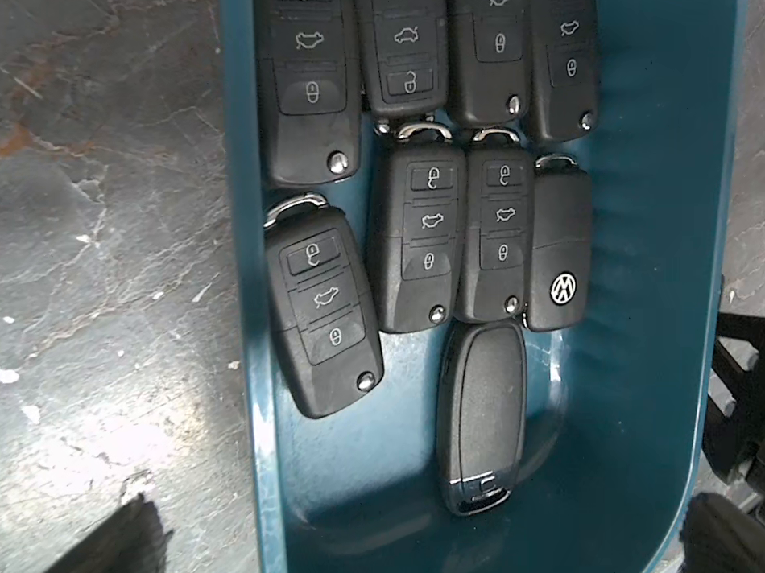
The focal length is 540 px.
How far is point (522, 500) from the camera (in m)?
0.240
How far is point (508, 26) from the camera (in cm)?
18.7
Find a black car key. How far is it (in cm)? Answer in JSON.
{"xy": [320, 292], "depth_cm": 17.1}
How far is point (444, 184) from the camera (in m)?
0.184
